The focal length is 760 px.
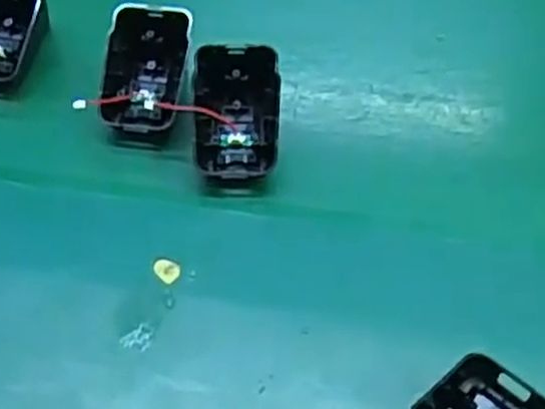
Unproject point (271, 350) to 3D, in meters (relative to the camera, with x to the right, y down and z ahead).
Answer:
(0.000, 0.064, 0.332)

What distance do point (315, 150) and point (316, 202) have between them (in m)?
0.03

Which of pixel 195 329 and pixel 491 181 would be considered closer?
pixel 195 329

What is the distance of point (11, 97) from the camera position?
1.408 ft

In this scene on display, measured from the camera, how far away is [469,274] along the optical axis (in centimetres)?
36.4

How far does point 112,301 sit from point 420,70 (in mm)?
223

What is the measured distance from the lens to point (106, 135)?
0.42m

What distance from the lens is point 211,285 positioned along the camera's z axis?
0.35 m

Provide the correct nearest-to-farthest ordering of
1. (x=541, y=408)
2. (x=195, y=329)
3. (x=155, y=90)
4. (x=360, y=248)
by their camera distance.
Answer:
(x=541, y=408)
(x=195, y=329)
(x=360, y=248)
(x=155, y=90)

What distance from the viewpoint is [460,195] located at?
1.295 ft

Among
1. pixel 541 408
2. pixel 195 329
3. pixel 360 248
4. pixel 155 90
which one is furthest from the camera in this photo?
pixel 155 90

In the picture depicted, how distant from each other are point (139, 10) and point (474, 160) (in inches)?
7.76

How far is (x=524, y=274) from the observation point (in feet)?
1.19

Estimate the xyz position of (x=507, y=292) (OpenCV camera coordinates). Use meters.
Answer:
(0.108, 0.041, 0.356)

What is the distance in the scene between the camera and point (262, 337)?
33.5cm

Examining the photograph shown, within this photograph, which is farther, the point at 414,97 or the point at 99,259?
the point at 414,97

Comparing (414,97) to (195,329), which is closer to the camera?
(195,329)

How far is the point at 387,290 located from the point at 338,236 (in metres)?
0.04

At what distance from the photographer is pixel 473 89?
433 millimetres

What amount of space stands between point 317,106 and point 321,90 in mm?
12

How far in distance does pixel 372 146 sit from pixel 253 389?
0.505 feet

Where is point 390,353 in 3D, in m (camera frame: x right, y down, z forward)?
(0.052, 0.065, 0.336)

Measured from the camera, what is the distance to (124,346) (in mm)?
330
